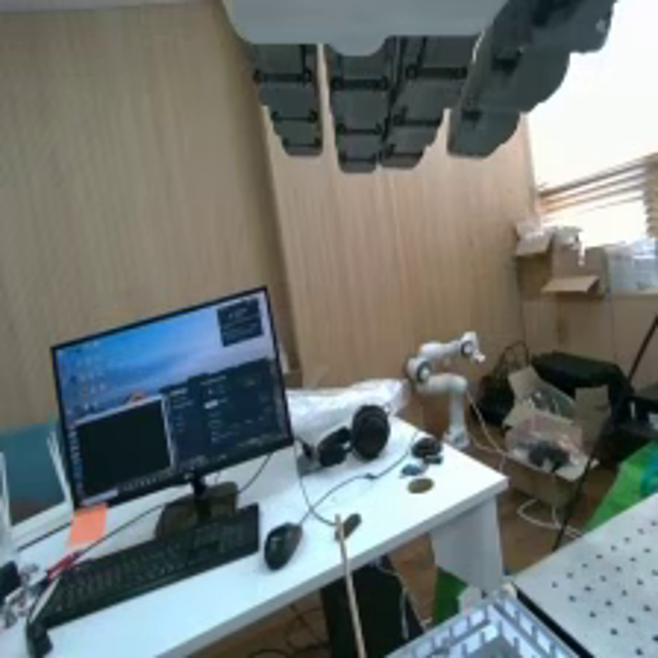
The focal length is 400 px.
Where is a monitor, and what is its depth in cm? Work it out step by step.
Pixel: (177, 403)
Endpoints: (60, 431), (280, 370)
Apparent size = √((280 − 60)² + (431 − 370)²) = 228 px
Actual size ≈ 54.5 cm
Depth = focal length × actual size ÷ apparent size = 400 × 54.5 ÷ 228 = 95.6 cm
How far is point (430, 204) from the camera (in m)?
2.992
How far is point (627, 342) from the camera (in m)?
2.541
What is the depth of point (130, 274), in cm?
249.5
